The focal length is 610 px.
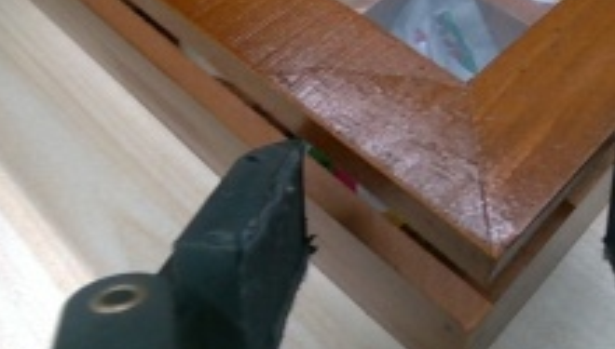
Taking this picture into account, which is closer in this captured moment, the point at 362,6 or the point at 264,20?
the point at 264,20

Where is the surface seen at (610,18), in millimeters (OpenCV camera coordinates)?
(48, -25, 90)

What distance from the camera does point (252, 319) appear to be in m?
0.072

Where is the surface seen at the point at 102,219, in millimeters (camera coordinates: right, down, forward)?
(-55, 12, 179)

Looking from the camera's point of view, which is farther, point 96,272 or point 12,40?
point 12,40

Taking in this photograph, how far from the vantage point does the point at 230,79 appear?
0.105 m

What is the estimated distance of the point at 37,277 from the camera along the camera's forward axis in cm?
17.3

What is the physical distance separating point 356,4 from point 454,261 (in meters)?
0.072

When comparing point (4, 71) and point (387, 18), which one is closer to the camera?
point (387, 18)

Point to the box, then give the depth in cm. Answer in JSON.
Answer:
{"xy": [398, 113], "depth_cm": 8.7}

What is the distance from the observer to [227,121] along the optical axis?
0.111 meters

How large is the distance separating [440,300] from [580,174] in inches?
1.06

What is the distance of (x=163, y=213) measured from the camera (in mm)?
177

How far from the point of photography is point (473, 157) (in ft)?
0.267

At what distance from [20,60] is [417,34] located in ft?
0.479

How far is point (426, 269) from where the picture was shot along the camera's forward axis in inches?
3.48

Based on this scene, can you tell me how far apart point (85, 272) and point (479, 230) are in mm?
126

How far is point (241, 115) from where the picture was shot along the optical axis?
10.9 centimetres
